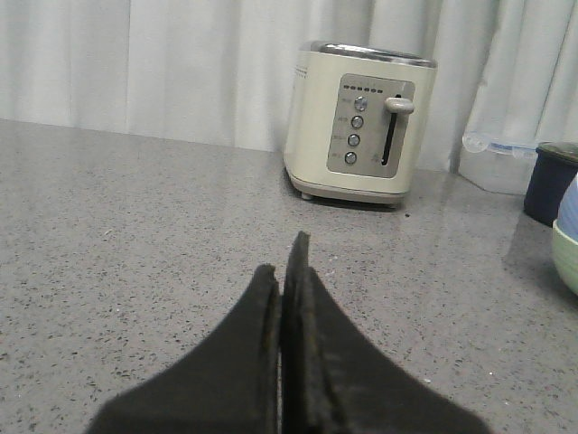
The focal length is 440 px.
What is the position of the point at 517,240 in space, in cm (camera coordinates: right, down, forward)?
(25.6, 5.0, 50.2)

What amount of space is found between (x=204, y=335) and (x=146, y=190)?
27.4 cm

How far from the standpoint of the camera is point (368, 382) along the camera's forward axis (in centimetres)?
6.8

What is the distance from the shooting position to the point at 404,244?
17.53 inches

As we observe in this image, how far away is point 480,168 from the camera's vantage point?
27.97 inches

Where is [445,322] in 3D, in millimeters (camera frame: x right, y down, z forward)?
(111, 89, 318)

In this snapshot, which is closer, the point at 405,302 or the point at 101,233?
the point at 405,302

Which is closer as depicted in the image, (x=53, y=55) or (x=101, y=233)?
(x=101, y=233)

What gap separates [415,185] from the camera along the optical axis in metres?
0.678

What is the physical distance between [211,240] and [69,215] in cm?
13.3

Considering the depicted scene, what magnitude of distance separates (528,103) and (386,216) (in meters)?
0.434

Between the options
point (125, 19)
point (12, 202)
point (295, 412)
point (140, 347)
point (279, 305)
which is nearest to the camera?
point (295, 412)

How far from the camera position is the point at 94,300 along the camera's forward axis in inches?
11.32

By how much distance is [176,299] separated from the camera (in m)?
0.301

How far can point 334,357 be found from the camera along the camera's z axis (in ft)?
0.246

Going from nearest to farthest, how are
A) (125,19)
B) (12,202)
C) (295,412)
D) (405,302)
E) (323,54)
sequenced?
(295,412) → (405,302) → (12,202) → (323,54) → (125,19)

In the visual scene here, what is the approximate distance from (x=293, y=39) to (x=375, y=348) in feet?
2.281

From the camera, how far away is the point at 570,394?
0.260 m

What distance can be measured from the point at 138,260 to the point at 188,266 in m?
0.038

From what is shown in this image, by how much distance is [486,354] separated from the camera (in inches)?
11.34

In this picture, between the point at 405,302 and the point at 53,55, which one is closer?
the point at 405,302

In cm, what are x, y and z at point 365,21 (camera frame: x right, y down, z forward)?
(12.1, -28.2, 71.5)

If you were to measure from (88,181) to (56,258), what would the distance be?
193mm
